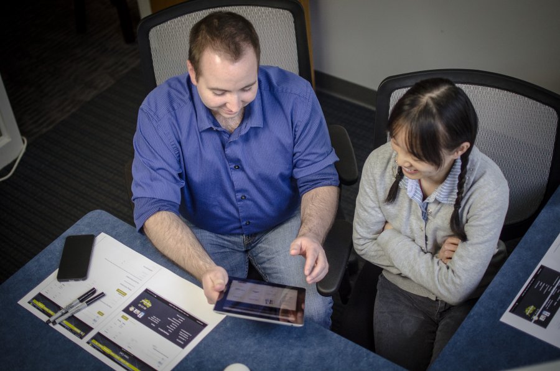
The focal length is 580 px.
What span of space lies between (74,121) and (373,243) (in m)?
2.20

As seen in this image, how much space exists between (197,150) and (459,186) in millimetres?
757

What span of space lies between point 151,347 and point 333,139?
912 millimetres

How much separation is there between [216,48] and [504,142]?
0.83 metres

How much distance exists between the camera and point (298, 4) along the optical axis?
1.79m

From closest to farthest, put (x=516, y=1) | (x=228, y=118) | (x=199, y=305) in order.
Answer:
(x=199, y=305) < (x=228, y=118) < (x=516, y=1)

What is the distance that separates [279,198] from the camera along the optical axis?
1.85m

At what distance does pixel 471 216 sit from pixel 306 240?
0.42 metres

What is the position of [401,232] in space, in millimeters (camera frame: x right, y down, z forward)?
(335, 130, 1593)

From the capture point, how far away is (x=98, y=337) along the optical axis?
1.38 metres

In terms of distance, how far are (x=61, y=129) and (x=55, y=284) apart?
189 cm

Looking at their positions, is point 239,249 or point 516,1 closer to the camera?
point 239,249

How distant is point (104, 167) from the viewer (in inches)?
118

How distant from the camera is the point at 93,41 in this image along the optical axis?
12.3ft

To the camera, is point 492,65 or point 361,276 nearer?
point 361,276

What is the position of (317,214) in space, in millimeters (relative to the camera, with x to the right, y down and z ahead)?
(112, 86, 1710)

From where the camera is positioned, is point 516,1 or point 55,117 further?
point 55,117

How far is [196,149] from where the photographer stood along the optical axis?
1717 mm

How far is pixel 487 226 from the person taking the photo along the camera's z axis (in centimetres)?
141

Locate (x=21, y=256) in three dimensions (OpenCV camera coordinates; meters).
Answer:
(-1.15, 0.31, 2.56)

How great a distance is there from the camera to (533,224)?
4.97 feet

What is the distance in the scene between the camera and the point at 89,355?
1345 mm

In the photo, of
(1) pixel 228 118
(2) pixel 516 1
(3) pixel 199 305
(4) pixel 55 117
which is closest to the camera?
(3) pixel 199 305
